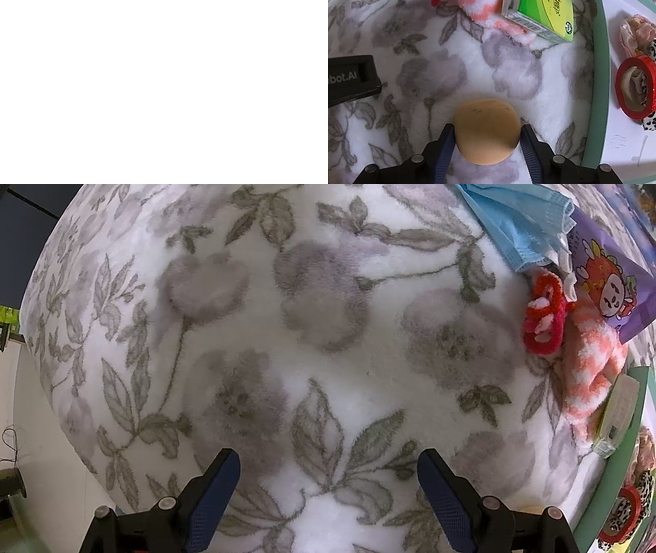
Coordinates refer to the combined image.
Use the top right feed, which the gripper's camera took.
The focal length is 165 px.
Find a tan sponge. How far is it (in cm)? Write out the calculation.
Location: (487, 131)
Endpoints: (455, 136), (520, 126)
Size in pixels = √((520 - 455)² + (136 - 126)²) = 66 px
Real size ≈ 4.5 cm
Depth = focal length × real size / size in pixels = 165 × 4.5 / 66 = 11.2 cm
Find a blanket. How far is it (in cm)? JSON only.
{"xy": [430, 62], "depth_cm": 13.9}
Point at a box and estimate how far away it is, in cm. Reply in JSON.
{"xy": [537, 5], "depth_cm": 10.1}
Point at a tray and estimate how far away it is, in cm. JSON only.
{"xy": [598, 62], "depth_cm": 12.5}
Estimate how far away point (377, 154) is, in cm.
12.3
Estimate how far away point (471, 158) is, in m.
0.104
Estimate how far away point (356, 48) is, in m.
0.144
